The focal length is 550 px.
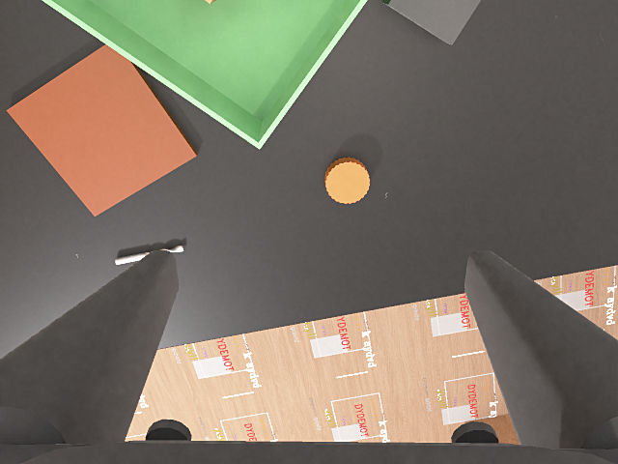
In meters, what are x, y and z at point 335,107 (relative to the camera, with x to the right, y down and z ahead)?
(0.021, -0.098, 0.438)

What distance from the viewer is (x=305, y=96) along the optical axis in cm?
43.4

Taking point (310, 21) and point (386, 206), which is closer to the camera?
point (310, 21)

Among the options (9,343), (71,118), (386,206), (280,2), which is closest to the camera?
(280,2)

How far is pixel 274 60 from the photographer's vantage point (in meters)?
0.418

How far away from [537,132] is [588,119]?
0.042m

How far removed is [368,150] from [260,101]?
0.315 ft

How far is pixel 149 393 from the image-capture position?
1.720 metres

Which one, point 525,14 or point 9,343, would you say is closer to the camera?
point 525,14

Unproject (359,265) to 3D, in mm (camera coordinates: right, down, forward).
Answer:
(46, 30, 501)

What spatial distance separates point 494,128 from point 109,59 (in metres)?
0.305

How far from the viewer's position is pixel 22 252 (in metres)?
0.484

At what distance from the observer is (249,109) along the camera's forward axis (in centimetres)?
43.4

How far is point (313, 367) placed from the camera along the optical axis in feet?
5.569

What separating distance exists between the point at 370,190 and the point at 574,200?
17.9 cm

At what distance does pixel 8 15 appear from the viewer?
0.401m

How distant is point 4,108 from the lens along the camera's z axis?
1.411ft
